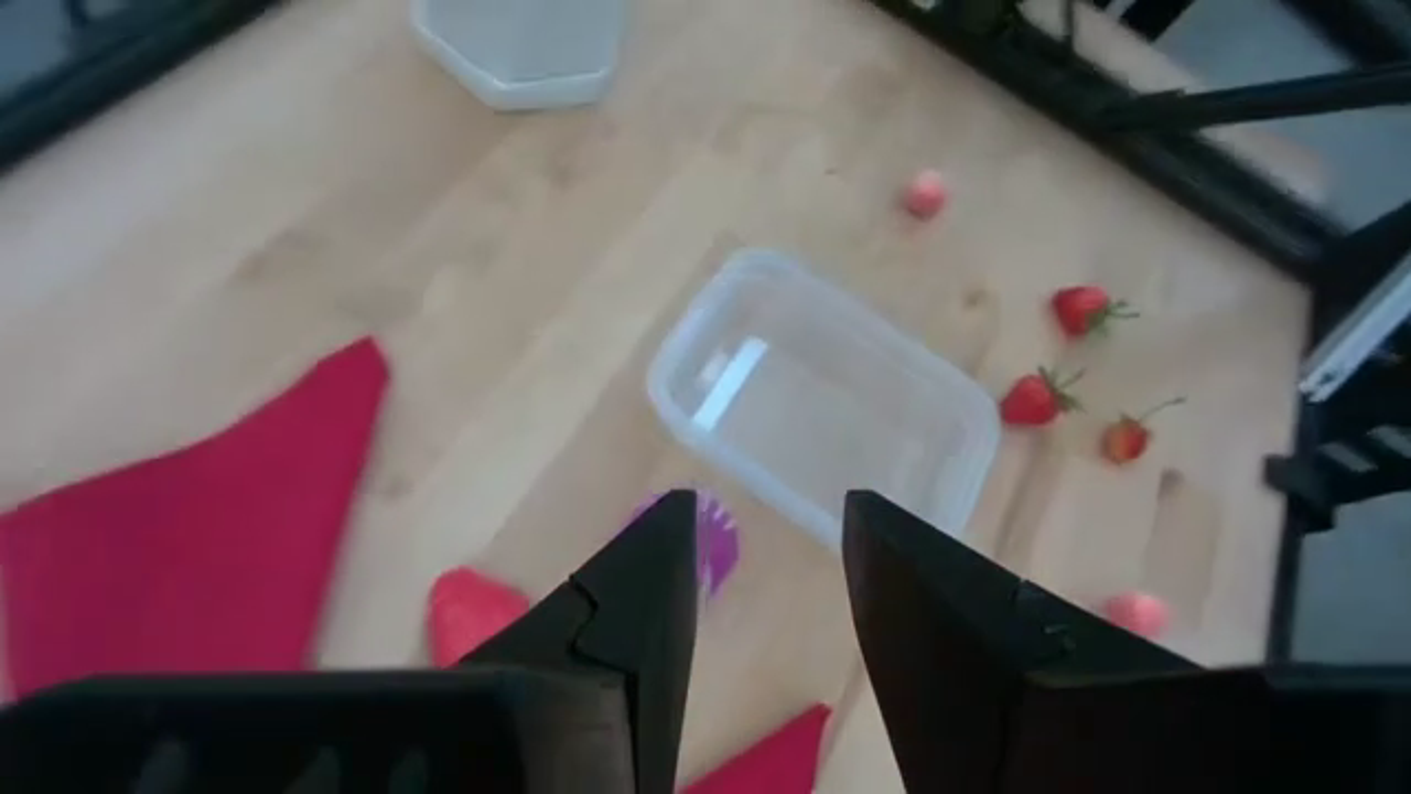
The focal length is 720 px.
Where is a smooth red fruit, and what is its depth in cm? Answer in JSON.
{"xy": [1037, 400], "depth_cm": 43.2}
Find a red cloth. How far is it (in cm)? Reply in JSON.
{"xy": [164, 559], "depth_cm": 29.1}
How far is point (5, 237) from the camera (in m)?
0.338
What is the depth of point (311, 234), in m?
0.379
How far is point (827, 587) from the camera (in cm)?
37.6
